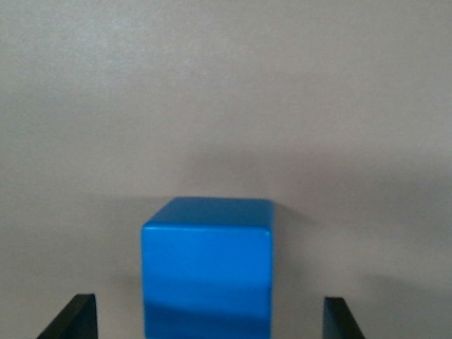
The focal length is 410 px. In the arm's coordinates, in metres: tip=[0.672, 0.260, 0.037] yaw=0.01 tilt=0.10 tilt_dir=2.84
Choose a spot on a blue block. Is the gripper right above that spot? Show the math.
Blue block: at (209, 270)
Spot straight below the gripper: (214, 308)
Offset right in the picture ≈ 0.001 m
Offset up in the picture ≈ 0.021 m
Picture right, in the arm's axes = (cos(yaw), sin(yaw)) = (cos(0.01), sin(0.01)) = (1.000, 0.010)
Picture up, in the arm's axes = (-sin(yaw), cos(yaw)) = (-0.010, 1.000)
Move = offset right * picture right + offset up * picture up = 0.001 * (1.000, 0.010) + 0.021 * (-0.010, 1.000) = (0.001, 0.021) m
Goal = tip + move = (0.672, 0.260) + (0.001, 0.021) = (0.673, 0.281) m
Distance to move = sqrt(0.001^2 + 0.021^2) = 0.021 m
Lined up (within 0.02 m)? 0.021 >= 0.02, so no
